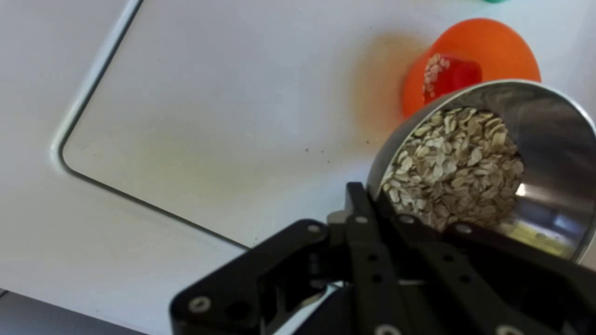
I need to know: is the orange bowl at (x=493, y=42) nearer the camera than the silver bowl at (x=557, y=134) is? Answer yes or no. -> No.
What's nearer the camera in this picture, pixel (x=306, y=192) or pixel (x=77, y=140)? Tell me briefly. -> Going with pixel (x=77, y=140).
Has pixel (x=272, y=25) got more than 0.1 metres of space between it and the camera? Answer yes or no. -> Yes.
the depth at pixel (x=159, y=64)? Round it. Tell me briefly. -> Looks like 0.24 metres.
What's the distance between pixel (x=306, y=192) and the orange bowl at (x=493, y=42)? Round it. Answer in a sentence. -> It comes to 0.20 metres.
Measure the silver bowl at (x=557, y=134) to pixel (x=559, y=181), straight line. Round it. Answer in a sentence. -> My estimate is 0.03 metres.
